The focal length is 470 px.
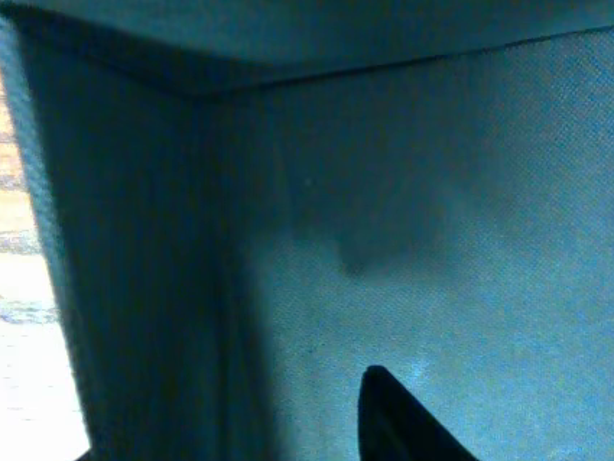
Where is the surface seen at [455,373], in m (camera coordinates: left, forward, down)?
(-0.039, 0.127, 0.038)

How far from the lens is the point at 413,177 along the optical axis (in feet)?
0.386

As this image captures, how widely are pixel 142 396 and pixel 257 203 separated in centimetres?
5.8

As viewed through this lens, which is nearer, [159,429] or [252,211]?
[159,429]

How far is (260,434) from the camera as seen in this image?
128mm

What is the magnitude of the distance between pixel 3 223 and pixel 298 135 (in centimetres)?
8.1

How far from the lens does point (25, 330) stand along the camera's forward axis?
12.4cm

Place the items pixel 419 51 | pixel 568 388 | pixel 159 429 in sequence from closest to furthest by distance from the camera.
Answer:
pixel 159 429 < pixel 419 51 < pixel 568 388

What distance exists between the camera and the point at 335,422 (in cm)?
12.9

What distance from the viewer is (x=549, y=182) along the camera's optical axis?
0.119m

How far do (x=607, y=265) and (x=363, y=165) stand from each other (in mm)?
67

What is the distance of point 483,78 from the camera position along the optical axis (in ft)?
0.373

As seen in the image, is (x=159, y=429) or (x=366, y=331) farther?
(x=366, y=331)

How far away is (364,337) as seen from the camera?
4.91 inches

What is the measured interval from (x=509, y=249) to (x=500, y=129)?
30 millimetres

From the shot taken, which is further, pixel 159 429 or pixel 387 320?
pixel 387 320

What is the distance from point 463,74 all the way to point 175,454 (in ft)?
0.337

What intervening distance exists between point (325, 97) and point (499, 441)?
0.338 feet

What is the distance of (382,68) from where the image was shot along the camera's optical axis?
11.3 cm

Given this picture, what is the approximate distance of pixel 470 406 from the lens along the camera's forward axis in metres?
0.129

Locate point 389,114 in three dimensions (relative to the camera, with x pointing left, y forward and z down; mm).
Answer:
(-20, 115, -28)

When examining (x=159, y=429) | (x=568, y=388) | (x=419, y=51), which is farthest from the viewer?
(x=568, y=388)

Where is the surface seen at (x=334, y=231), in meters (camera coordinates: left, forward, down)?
(-0.007, 0.119, 0.000)
